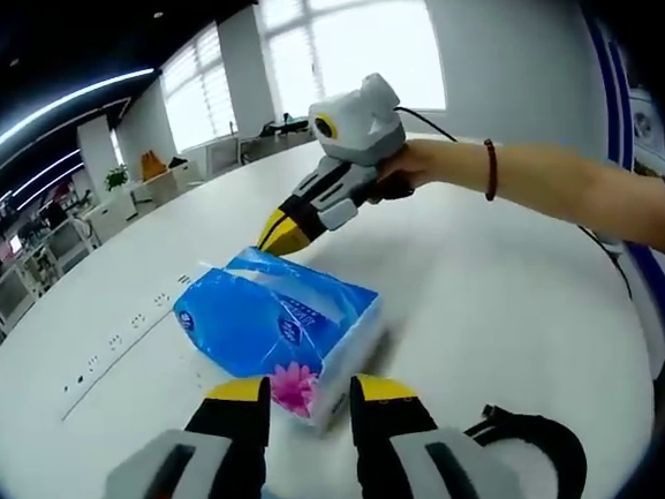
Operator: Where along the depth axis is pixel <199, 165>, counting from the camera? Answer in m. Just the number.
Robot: 3.056
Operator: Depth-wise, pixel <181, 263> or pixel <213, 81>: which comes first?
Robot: pixel <181, 263>
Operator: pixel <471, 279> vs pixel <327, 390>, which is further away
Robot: pixel <471, 279>
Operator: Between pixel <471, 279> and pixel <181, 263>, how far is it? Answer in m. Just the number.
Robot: 0.384
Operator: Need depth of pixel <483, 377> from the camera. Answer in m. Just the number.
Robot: 0.131
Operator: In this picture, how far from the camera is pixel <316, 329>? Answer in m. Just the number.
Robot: 0.125
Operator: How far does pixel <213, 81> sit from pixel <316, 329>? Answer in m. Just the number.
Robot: 3.986
